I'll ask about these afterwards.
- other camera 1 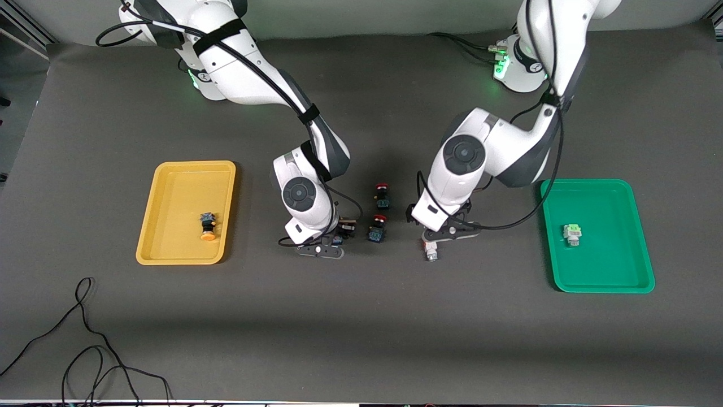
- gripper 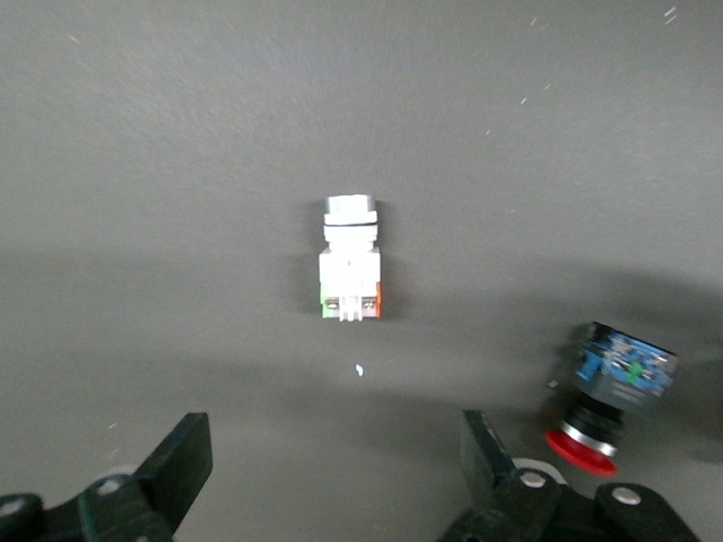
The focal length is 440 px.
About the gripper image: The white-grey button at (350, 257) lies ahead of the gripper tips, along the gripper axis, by 5.9 centimetres.
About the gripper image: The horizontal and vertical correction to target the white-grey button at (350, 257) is 0.3 centimetres to the right and 6.6 centimetres up.
